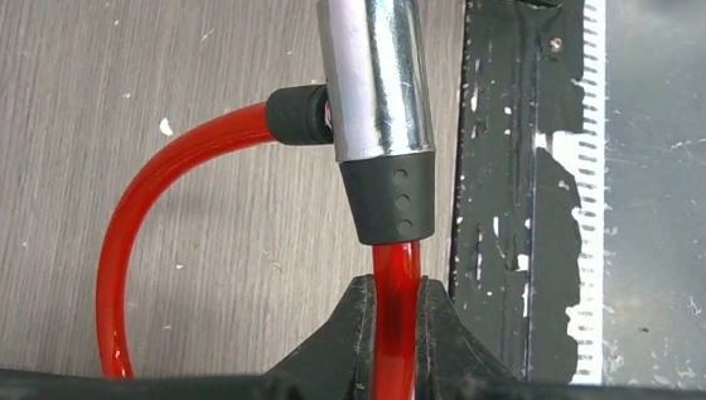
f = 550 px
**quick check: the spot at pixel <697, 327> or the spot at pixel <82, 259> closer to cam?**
The spot at pixel <82, 259>.

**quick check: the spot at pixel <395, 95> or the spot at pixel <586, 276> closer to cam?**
The spot at pixel <395, 95>.

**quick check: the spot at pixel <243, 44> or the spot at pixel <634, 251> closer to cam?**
The spot at pixel <243, 44>.

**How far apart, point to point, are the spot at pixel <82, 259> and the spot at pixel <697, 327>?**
452 mm.

